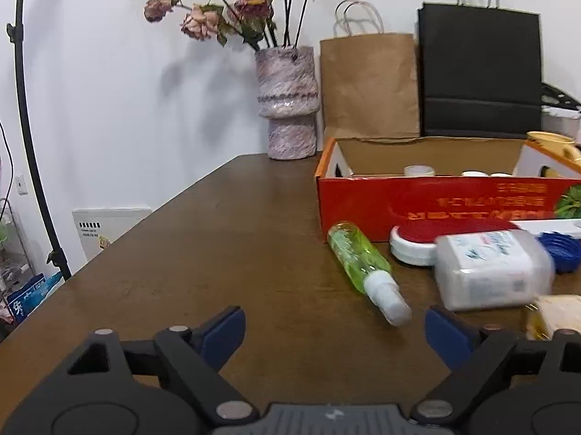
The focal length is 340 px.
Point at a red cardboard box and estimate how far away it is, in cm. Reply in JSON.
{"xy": [364, 188], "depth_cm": 32.2}
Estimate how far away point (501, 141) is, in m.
0.506
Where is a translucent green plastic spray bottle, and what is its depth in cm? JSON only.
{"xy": [366, 268], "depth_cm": 25.8}
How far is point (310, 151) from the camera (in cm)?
71.5
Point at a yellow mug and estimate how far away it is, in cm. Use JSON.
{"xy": [561, 144], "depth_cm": 48.3}
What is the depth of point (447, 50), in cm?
57.1
